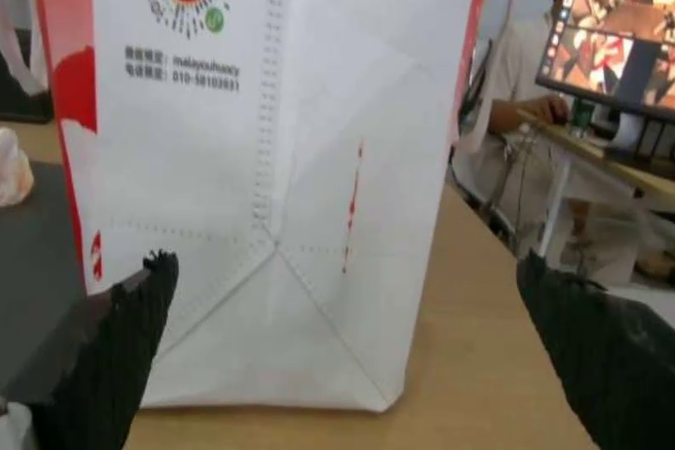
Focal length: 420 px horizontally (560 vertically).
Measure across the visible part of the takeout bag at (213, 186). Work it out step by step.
Physical span ≈ 21.8 cm
Opposite edges: (69, 186), (442, 186)
Span in the image = 442 - 69 = 373 px
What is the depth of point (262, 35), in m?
0.209
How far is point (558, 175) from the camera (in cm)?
131.8
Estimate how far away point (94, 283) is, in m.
0.240
